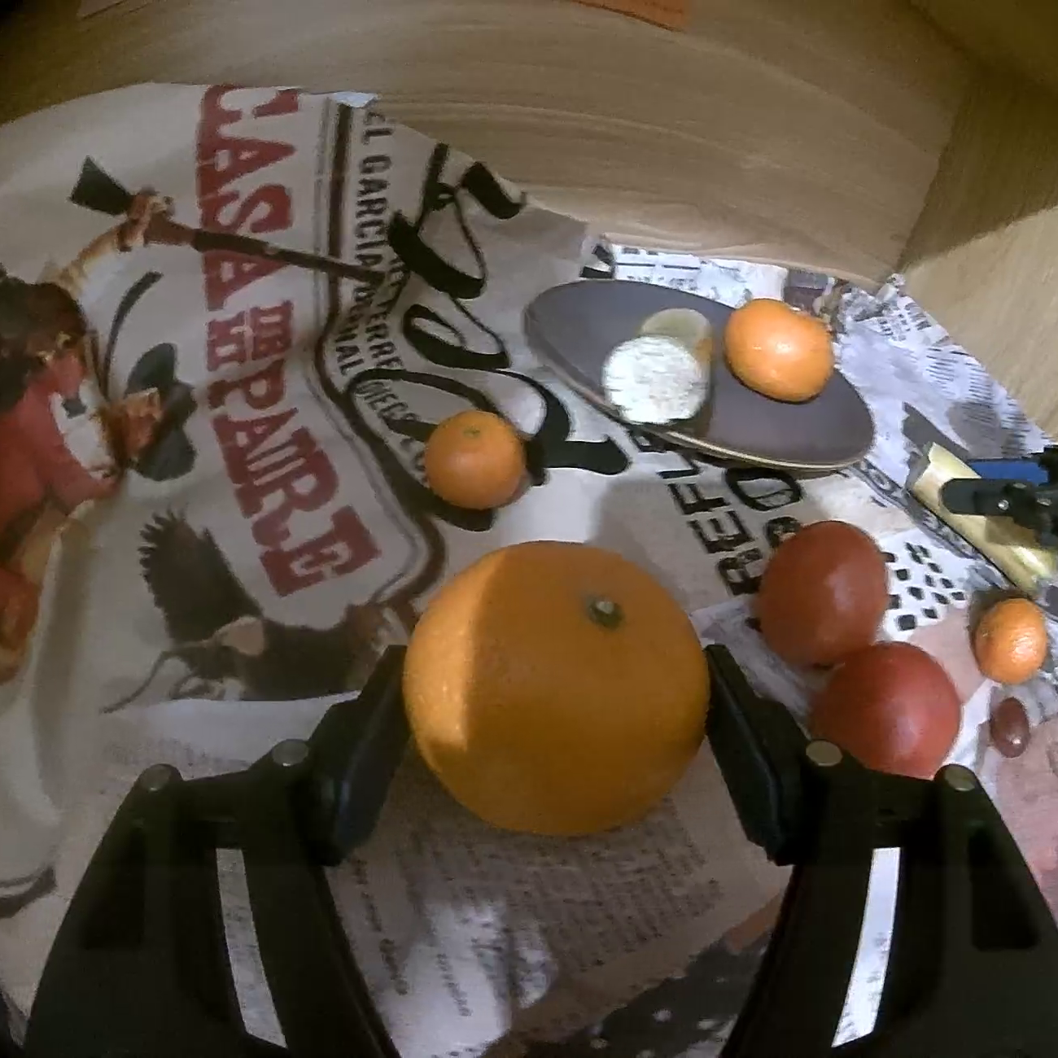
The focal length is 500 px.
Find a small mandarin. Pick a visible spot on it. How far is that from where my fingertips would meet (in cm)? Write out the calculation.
Where the fingertips would meet: at (556, 655), depth ≈ 13.1 cm
Small mandarin: at (475, 461), depth ≈ 16.0 cm
Ahead = object depth − fingertip depth = 16.0 − 13.1 = 2.9 cm
Right of the fingertips ≈ -2.6 cm
Down from the fingertips ≈ -5.5 cm
Straight-line distance = √(ahead² + right² + down²) = √(2.9² + (-2.6)² + (-5.5)²) = 6.7 cm
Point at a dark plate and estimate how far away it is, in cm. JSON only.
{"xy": [787, 416], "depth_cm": 24.1}
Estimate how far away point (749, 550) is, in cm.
18.4
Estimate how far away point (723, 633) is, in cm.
15.9
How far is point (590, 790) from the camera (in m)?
0.08
